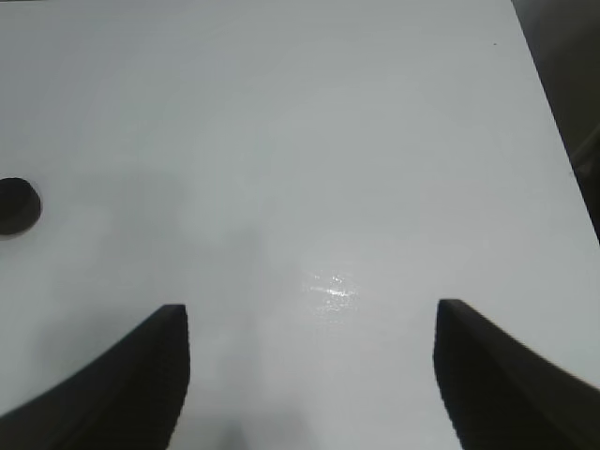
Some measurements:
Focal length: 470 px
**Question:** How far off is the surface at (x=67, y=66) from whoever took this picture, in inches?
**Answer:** 19.9

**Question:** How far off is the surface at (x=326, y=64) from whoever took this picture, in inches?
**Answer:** 20.9

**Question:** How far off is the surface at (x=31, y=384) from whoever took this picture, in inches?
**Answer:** 12.8

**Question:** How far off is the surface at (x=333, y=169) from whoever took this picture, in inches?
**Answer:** 17.5

